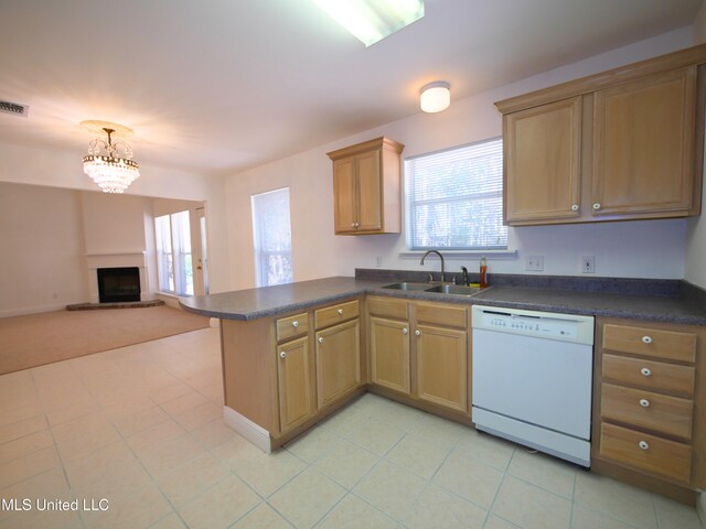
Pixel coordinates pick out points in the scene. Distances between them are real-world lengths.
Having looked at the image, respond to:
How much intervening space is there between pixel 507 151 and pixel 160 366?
3926 millimetres

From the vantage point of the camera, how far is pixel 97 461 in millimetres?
1839

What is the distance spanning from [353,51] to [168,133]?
2.20 meters

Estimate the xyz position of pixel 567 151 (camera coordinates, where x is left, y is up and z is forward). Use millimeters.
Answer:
(-1300, 685, 1823)

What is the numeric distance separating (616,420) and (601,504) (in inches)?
15.7

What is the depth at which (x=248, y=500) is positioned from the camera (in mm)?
1535

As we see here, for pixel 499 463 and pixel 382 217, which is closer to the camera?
pixel 499 463

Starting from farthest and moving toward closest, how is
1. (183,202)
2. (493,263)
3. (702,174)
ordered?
1. (183,202)
2. (493,263)
3. (702,174)

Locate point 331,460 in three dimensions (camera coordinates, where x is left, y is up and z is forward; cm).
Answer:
(13, -118, 182)

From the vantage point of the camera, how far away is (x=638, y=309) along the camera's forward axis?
1.51 metres

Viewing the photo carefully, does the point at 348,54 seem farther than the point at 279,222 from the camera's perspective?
No

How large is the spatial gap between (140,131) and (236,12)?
2.08 m

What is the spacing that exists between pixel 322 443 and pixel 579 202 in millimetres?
2207

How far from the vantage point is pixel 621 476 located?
5.17 ft

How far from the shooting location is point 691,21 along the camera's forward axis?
1671mm

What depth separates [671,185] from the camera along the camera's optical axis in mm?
1562

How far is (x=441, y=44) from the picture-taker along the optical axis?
1.79 m

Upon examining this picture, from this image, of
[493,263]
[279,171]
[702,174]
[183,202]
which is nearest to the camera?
[702,174]

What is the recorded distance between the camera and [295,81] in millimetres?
2139

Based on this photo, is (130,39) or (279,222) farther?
(279,222)

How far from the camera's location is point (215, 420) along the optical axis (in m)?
2.26

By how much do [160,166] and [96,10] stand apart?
300 cm

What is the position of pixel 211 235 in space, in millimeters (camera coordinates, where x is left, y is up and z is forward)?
(2233, 460, 4738)
